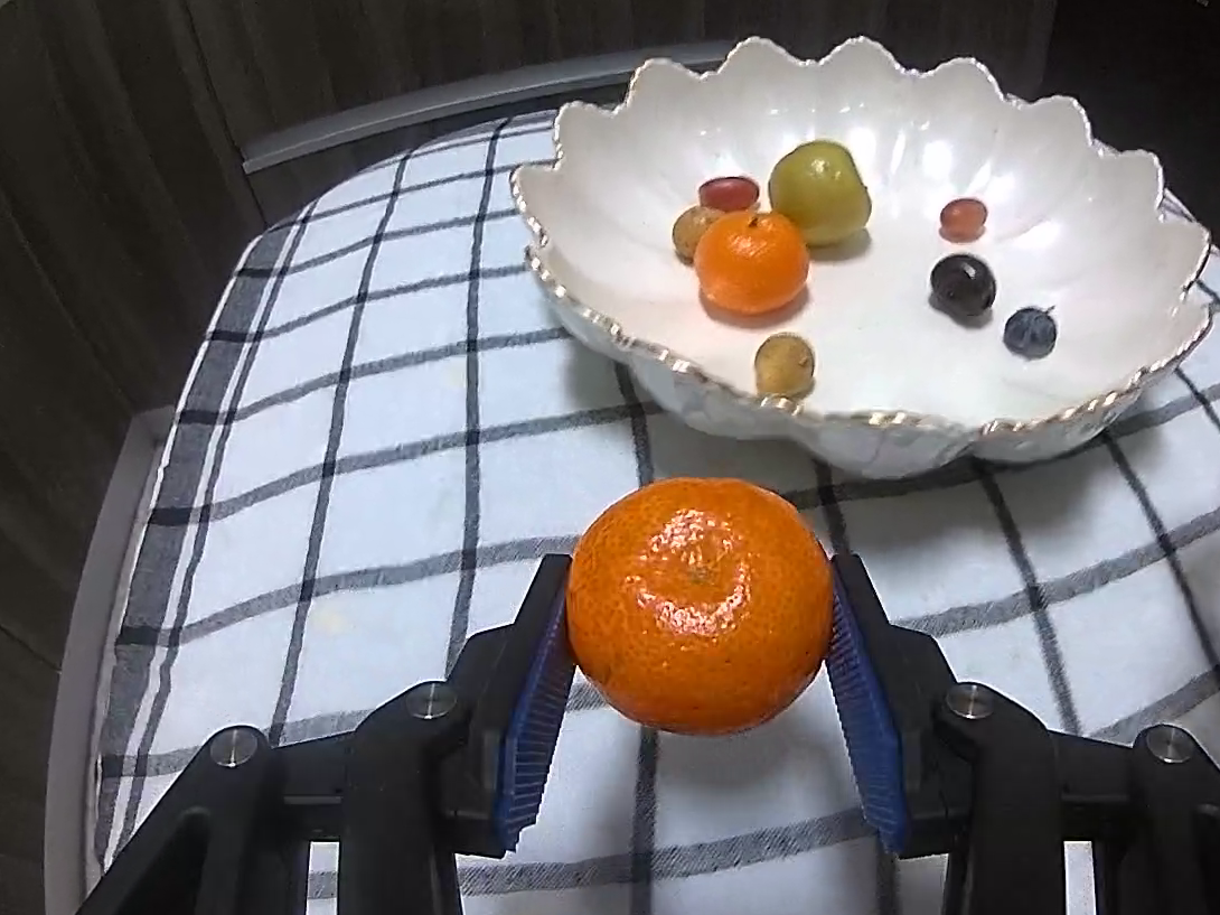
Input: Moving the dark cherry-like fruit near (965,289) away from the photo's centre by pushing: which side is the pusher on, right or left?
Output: left
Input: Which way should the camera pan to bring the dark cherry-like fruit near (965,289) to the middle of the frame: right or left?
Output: right
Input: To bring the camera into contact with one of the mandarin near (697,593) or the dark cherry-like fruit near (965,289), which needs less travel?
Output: the mandarin
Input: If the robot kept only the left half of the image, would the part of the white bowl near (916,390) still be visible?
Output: no
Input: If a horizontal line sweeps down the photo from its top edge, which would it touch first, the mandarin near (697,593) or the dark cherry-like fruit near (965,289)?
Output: the dark cherry-like fruit
